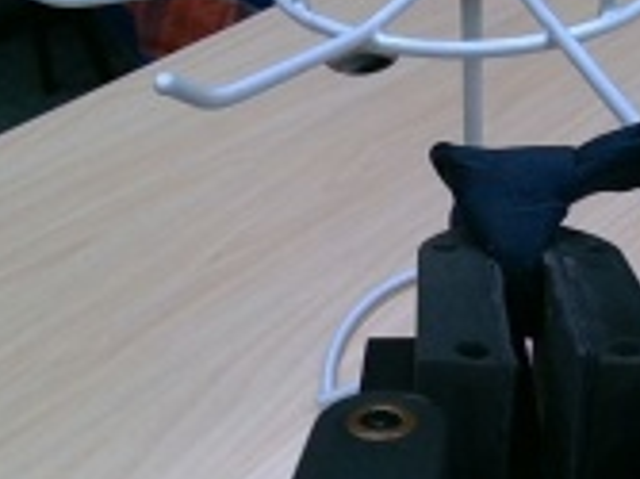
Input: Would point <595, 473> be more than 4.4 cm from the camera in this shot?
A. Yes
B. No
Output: A.
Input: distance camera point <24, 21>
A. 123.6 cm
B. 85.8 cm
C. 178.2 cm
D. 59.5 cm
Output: C.
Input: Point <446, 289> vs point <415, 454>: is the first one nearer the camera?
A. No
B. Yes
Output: A.
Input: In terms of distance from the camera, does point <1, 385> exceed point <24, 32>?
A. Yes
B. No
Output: B.
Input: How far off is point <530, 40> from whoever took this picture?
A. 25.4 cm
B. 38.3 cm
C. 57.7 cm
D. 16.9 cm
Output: D.
